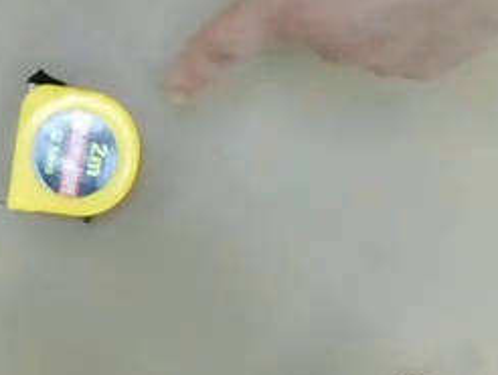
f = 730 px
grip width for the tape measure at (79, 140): 0.055 m
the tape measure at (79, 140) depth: 0.328 m
